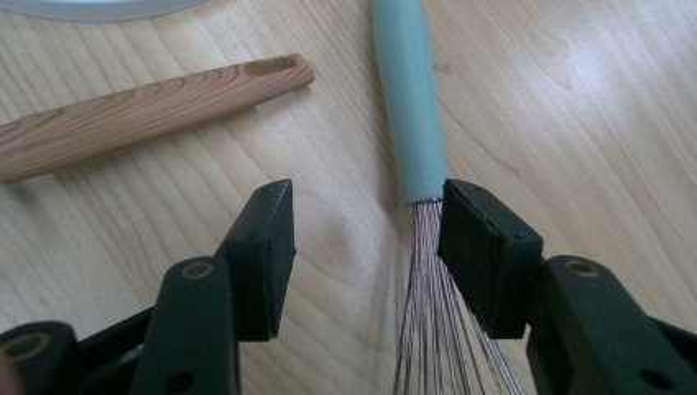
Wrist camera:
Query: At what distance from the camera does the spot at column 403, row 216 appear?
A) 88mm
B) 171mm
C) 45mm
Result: B) 171mm
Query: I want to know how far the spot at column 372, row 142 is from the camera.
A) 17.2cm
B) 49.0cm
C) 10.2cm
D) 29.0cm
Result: A) 17.2cm
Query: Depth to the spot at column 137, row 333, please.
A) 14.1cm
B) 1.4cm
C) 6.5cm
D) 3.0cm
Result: C) 6.5cm
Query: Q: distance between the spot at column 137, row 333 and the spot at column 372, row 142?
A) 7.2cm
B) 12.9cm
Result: B) 12.9cm
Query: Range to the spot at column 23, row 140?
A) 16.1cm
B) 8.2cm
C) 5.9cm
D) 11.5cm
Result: D) 11.5cm
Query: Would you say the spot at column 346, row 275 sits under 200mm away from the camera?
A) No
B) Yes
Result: B) Yes
